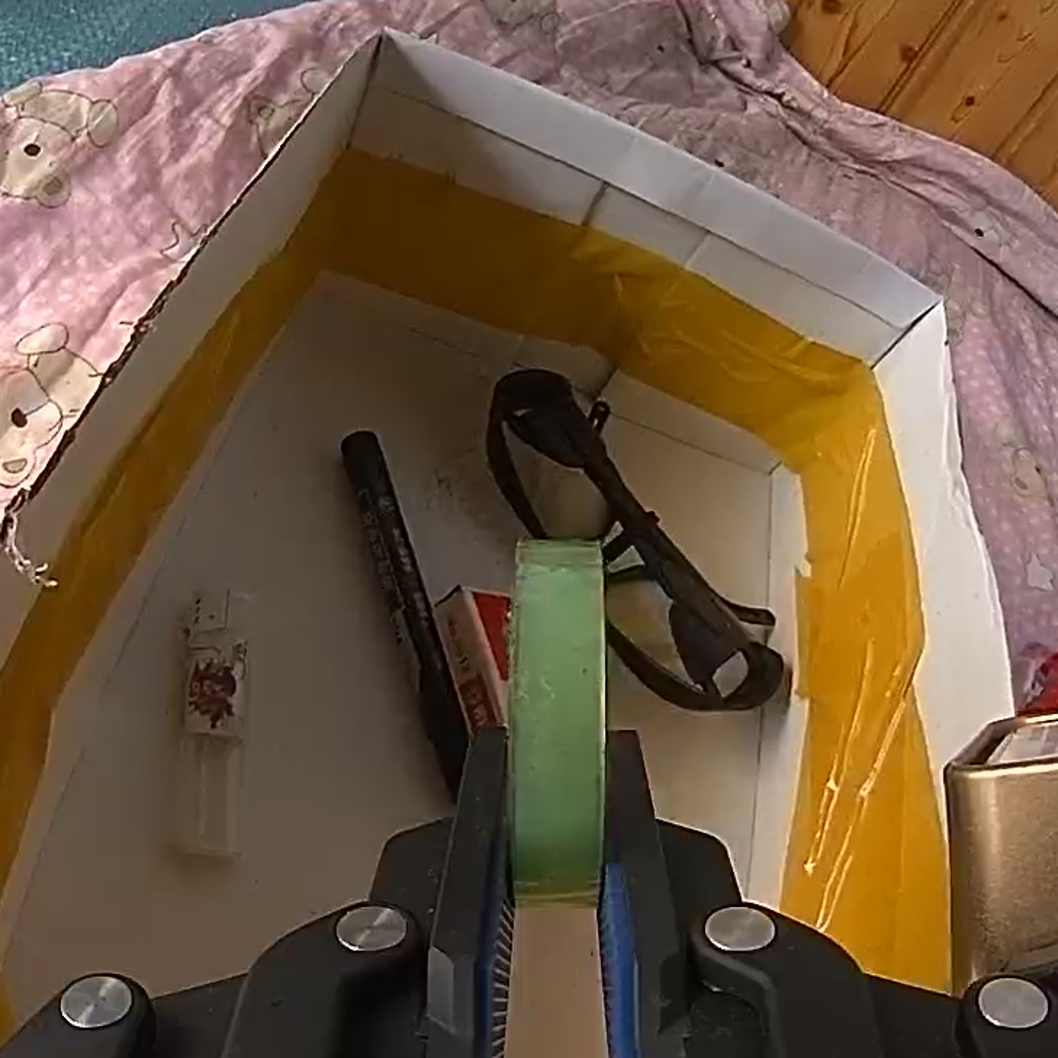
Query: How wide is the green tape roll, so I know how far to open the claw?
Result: 1.1 centimeters
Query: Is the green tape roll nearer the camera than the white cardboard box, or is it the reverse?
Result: the green tape roll
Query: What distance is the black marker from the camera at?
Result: 28.6 centimeters
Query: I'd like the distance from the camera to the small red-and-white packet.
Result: 26.1 centimeters
